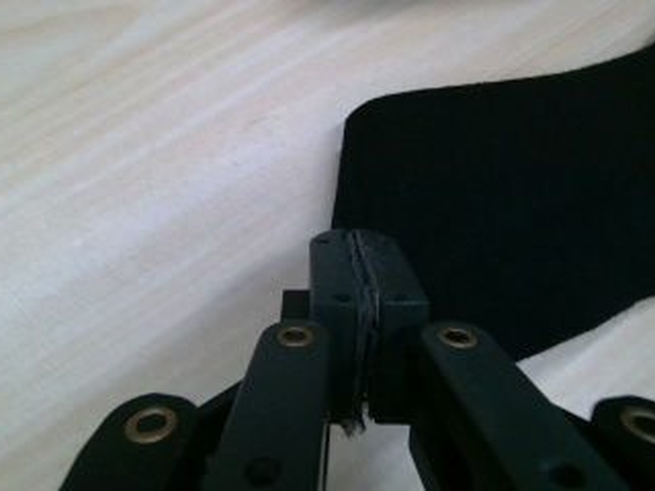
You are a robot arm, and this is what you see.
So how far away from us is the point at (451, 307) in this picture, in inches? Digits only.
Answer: 4.5
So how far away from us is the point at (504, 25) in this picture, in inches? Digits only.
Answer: 6.7
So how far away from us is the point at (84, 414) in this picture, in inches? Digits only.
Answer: 4.1
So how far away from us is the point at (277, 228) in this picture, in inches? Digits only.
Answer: 5.1
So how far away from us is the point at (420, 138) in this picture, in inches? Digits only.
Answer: 5.5
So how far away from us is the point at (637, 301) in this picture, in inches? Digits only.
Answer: 5.5
